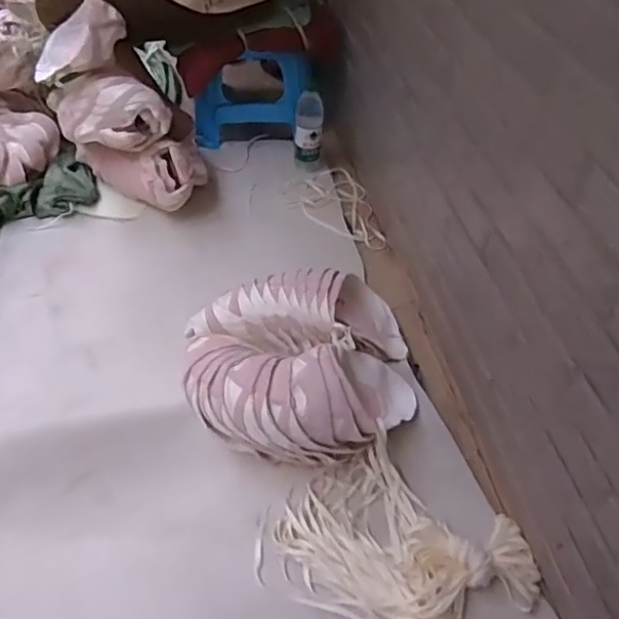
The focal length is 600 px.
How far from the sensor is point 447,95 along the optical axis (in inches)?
38.40

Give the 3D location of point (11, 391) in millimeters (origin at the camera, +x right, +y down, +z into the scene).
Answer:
(-523, 145, 1061)

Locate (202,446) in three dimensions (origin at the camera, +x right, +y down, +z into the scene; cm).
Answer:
(-18.0, 23.0, 101.6)

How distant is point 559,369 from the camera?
2.400 feet

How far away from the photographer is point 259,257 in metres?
1.34

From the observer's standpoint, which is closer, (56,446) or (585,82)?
(585,82)

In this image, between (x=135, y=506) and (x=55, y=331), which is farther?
(x=55, y=331)

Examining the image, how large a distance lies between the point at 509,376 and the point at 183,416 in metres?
0.53

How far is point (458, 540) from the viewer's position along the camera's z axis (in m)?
0.86

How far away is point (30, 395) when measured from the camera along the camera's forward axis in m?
1.03

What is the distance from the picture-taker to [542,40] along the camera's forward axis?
69.8 centimetres

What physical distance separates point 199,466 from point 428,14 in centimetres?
84.4

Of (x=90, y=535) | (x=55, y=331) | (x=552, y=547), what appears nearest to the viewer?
(x=552, y=547)

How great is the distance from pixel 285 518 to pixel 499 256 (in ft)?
1.65

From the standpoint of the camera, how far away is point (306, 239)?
134.7 cm

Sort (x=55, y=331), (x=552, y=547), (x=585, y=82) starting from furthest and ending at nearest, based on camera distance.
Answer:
(x=55, y=331) → (x=552, y=547) → (x=585, y=82)

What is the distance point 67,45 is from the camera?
1.26 metres

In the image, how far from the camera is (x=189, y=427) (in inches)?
40.24

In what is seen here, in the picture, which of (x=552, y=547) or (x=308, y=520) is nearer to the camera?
(x=552, y=547)

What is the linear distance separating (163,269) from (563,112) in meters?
0.92

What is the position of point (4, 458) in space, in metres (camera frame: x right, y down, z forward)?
(-0.463, 0.227, 0.917)

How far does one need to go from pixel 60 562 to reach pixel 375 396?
0.54m

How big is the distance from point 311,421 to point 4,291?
751mm
